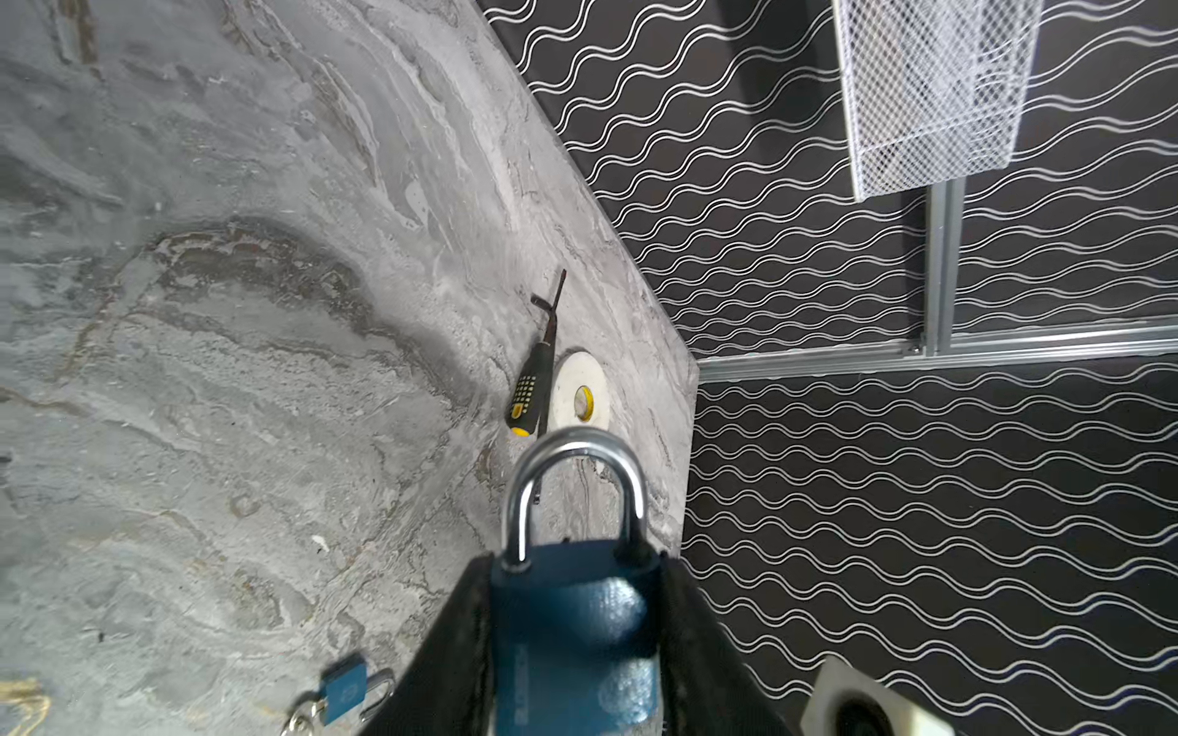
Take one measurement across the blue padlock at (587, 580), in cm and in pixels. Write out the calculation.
Actual size ≈ 3.4 cm
Edges: (491, 582), (659, 579)
Size in pixels = sqrt((659 - 491)^2 + (582 - 579)^2) = 168 px
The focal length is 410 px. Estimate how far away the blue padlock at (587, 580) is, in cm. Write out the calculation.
Depth = focal length * actual size / size in pixels = 410 * 3.4 / 168 = 8.3 cm
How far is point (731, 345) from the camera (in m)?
0.843
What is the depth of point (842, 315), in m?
0.709
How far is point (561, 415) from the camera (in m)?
0.461
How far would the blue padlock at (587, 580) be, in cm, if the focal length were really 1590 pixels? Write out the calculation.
Depth = focal length * actual size / size in pixels = 1590 * 3.4 / 168 = 32.2 cm
